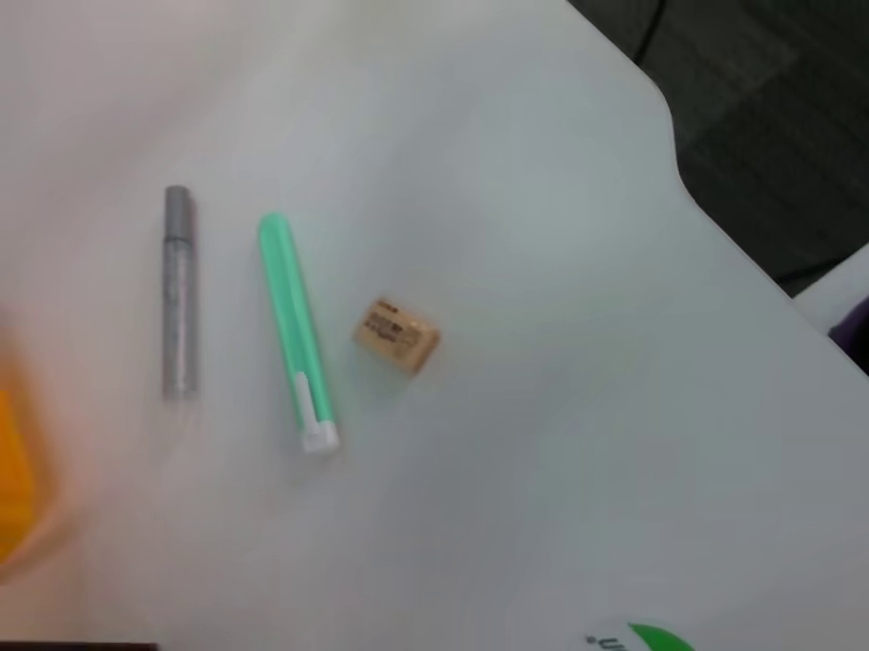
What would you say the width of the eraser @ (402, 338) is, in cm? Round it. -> About 2 centimetres.
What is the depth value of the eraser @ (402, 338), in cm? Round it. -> It's about 36 centimetres away.
